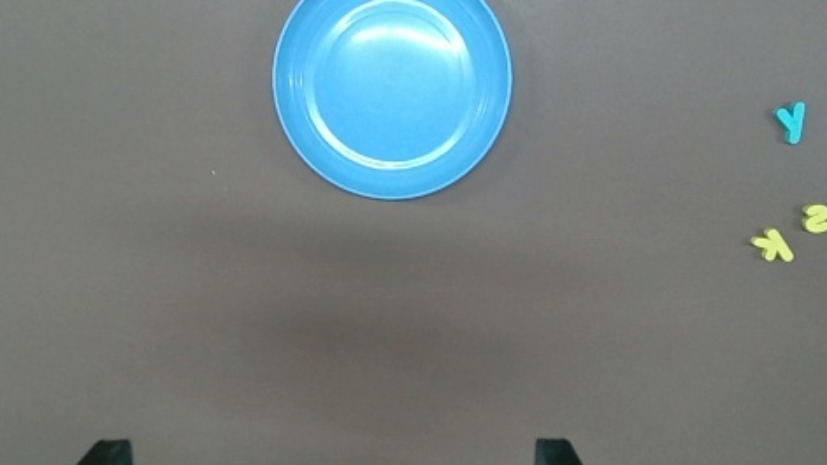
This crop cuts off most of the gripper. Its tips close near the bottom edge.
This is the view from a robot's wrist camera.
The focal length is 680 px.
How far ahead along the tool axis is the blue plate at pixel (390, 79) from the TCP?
0.422 metres.
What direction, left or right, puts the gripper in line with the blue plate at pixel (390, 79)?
Right.
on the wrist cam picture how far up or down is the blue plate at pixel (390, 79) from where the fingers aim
The blue plate at pixel (390, 79) is 0.125 metres up.
